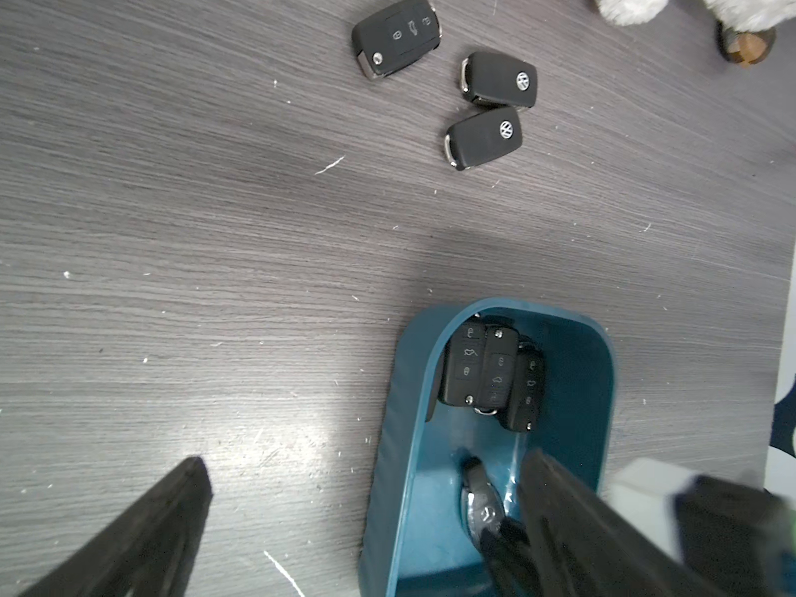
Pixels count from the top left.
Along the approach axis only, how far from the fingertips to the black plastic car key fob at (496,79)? 227 mm
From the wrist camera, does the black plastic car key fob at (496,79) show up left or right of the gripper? right
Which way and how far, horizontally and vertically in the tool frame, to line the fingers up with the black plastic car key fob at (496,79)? 103 mm right; 106 mm up
